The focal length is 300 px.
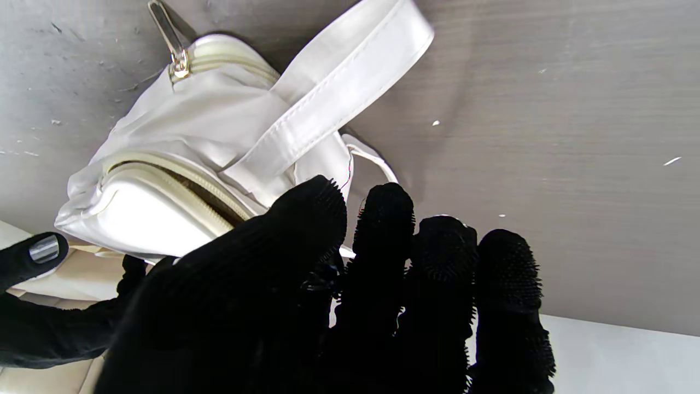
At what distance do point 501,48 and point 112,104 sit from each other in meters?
0.298

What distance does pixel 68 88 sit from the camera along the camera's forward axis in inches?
9.87

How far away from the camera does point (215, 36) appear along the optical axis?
17.0 cm

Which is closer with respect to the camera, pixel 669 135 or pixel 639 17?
pixel 639 17

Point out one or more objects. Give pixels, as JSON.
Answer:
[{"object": "white bag", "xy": [180, 159]}]

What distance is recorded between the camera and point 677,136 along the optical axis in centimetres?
16.3

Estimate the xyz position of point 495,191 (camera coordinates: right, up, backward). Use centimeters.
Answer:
(12.5, 1.4, -24.3)

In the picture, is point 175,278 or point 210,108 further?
point 210,108

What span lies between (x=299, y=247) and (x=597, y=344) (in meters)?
0.591

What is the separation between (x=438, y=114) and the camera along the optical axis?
18.9cm

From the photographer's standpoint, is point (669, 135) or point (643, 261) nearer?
point (669, 135)

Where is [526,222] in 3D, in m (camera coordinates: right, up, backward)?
(0.168, -0.012, -0.272)

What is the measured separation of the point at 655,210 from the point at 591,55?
160mm

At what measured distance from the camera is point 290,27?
0.161m

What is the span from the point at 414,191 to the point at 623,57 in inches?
6.24

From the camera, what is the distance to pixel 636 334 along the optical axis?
45.5 cm

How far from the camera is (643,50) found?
0.431ft

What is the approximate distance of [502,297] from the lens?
3.92 inches
